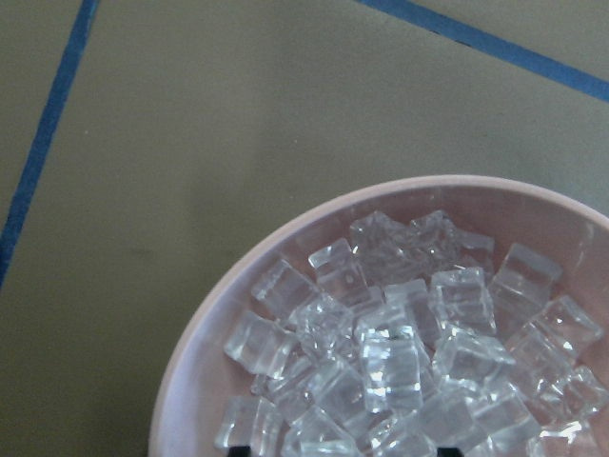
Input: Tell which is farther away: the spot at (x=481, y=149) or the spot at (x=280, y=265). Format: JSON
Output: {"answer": "spot at (x=481, y=149)"}
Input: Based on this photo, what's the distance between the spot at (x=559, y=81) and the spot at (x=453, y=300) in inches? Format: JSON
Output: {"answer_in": 5.6}
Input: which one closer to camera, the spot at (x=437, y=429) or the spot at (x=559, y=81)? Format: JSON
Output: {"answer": "spot at (x=437, y=429)"}
